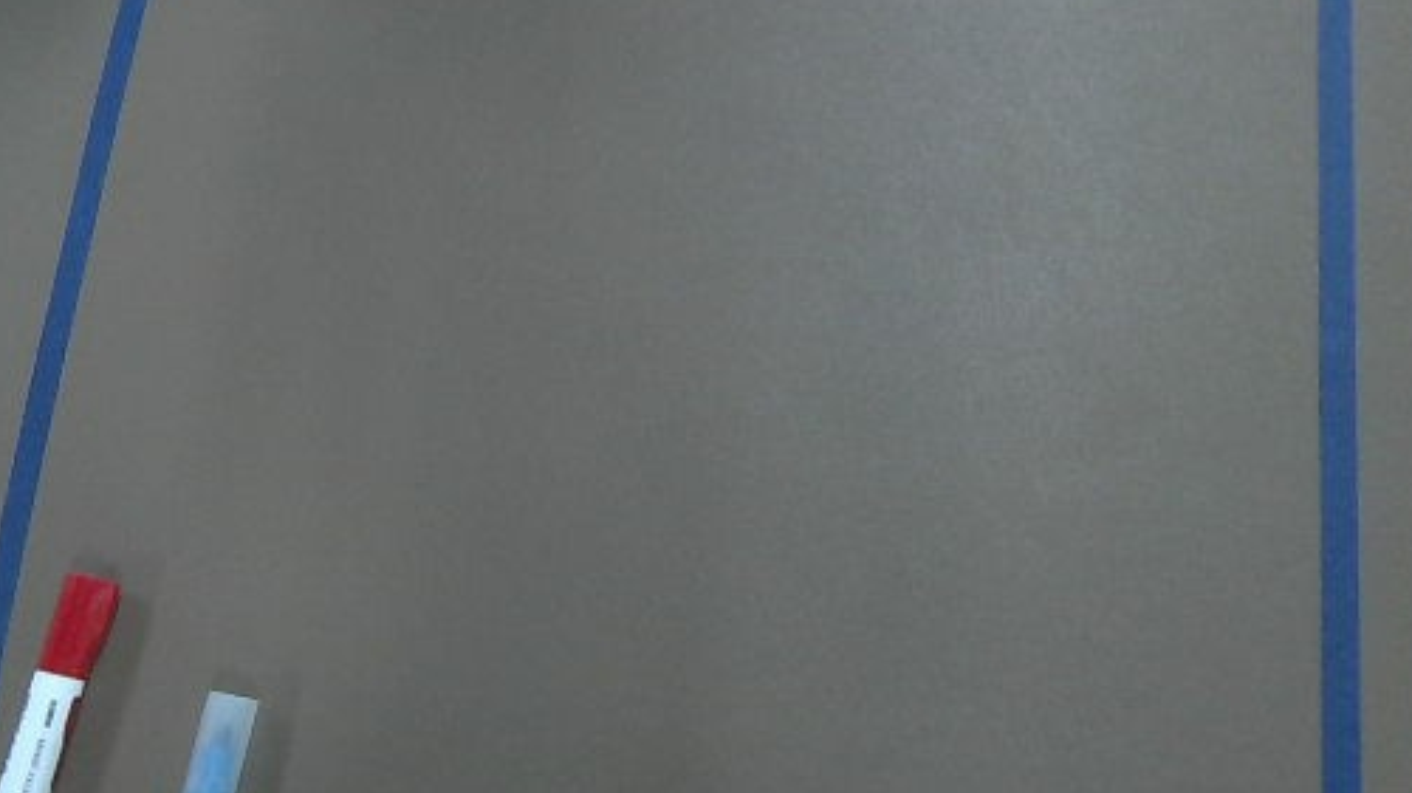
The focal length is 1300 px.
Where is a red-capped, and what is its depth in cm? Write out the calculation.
Position in the image: (88, 599)
Endpoints: (64, 677), (96, 580)
Apparent size = sqrt((96 - 64)^2 + (677 - 580)^2) = 102 px
True size ≈ 3.0 cm
Depth = focal length * true size / apparent size = 1300 * 3.0 / 102 = 38.2 cm
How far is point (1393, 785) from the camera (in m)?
0.351
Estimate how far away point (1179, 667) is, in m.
0.366
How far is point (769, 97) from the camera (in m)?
0.426
